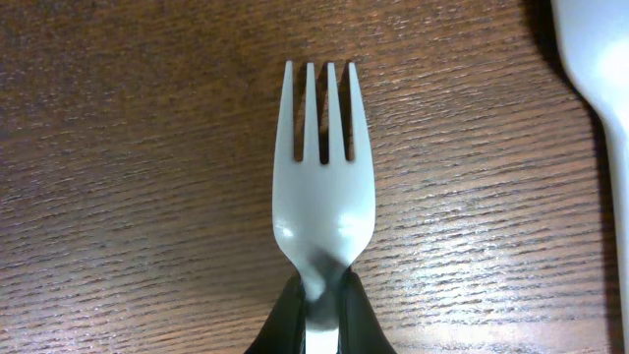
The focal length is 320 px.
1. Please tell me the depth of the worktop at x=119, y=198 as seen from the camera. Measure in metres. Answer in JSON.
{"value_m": 0.087}
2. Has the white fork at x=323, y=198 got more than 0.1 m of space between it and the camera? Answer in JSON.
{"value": false}
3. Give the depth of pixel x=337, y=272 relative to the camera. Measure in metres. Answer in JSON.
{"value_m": 0.087}
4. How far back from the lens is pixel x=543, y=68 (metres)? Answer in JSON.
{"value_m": 0.082}
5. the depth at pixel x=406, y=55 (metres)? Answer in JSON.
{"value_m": 0.080}
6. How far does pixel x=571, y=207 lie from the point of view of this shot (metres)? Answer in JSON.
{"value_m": 0.093}
